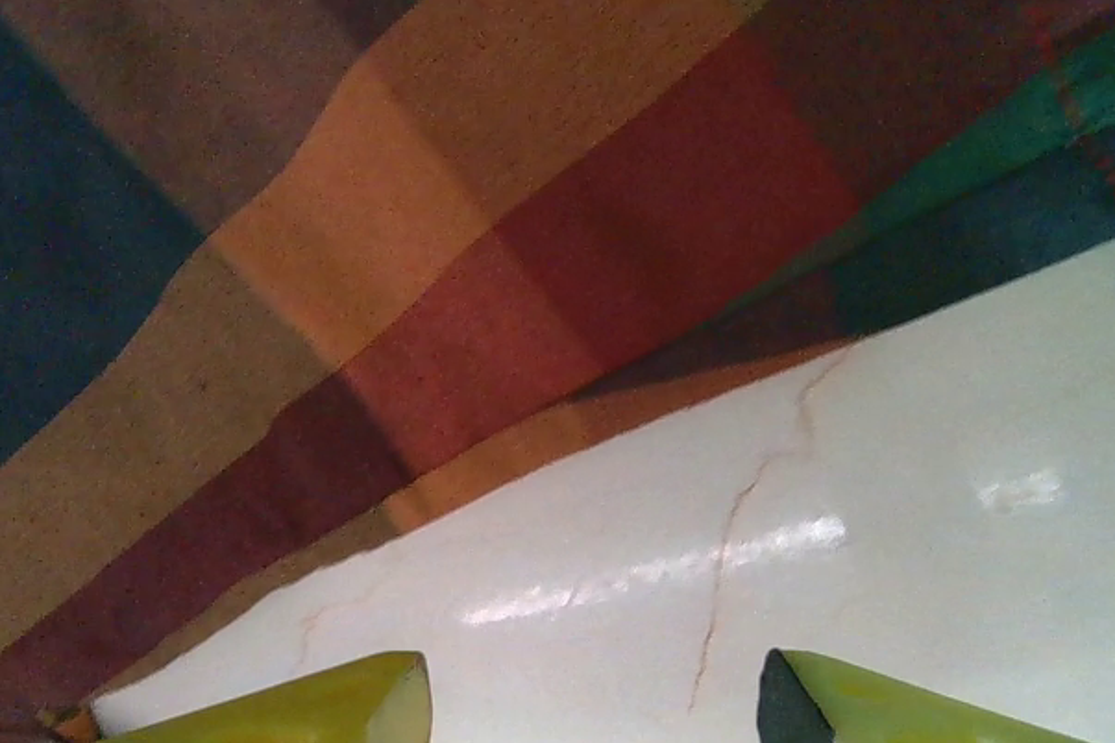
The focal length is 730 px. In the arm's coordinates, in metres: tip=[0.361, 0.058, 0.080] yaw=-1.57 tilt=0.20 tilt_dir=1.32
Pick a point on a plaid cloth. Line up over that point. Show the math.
Plaid cloth: pixel (359, 252)
Spot straight below the gripper: (658, 467)
Error right in the image ~ -0.060 m
Error up in the image ~ 0.042 m
Image right, in the arm's axes = (cos(yaw), sin(yaw)) = (cos(-1.57), sin(-1.57)) = (0.001, -1.000)
Image up, in the arm's axes = (-sin(yaw), cos(yaw)) = (1.000, 0.001)
Move = error right * image right + error up * image up = -0.060 * (0.001, -1.000) + 0.042 * (1.000, 0.001) = (0.042, 0.060) m
New position = tip + move = (0.361, 0.058) + (0.042, 0.060) = (0.403, 0.118) m
Distance to move = sqrt(0.042**2 + 0.060**2) = 0.073 m
Already lined up (within 0.02 m)? 0.073 >= 0.02, so no
